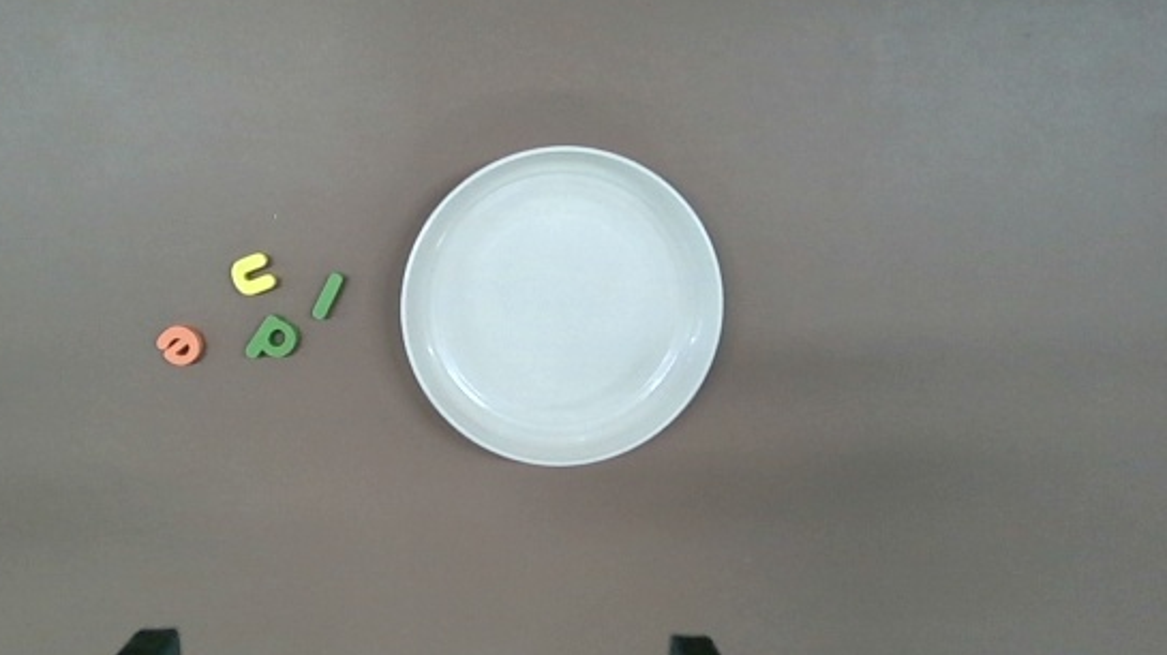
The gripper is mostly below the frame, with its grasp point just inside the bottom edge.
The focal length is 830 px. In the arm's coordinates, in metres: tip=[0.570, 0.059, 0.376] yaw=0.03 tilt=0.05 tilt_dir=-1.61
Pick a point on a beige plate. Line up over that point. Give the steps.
Beige plate: at (562, 307)
Spot straight below the gripper: (466, 347)
Gap right in the picture ≈ 0.062 m
Gap up in the picture ≈ 0.026 m
Picture right, in the arm's axes = (cos(yaw), sin(yaw)) = (cos(0.03), sin(0.03)) = (1.000, 0.030)
Picture up, in the arm's axes = (-sin(yaw), cos(yaw)) = (-0.030, 1.000)
Move = gap right × picture right + gap up × picture up = 0.062 × (1.000, 0.030) + 0.026 × (-0.030, 1.000) = (0.061, 0.028) m
Target = tip + move = (0.570, 0.059) + (0.061, 0.028) = (0.631, 0.087) m
Distance to move = √(0.061² + 0.028²) = 0.067 m
Lined up before the move (within 0.02 m)? 0.067 ≥ 0.02, so no
